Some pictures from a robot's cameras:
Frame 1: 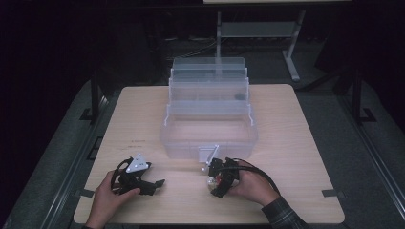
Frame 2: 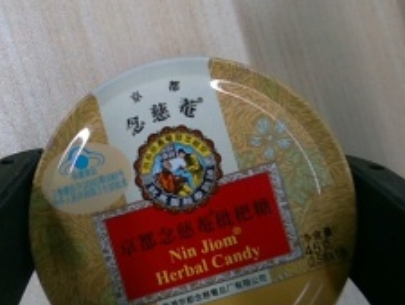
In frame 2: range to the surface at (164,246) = 3.3 inches
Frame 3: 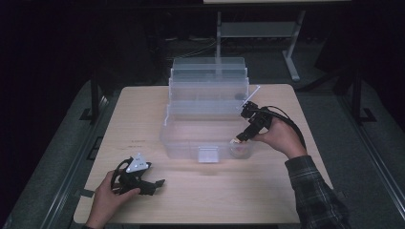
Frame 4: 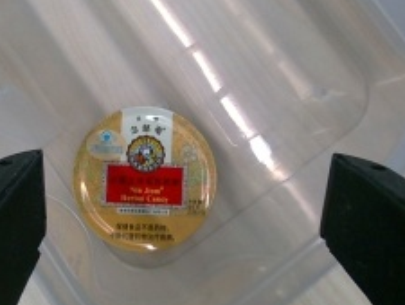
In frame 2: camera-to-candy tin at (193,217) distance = 3.3 inches
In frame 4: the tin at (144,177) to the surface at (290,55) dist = 4.5 inches
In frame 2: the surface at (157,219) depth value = 3.3 inches
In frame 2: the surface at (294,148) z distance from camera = 2.9 inches
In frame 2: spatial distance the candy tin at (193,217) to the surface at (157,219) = 0.3 inches
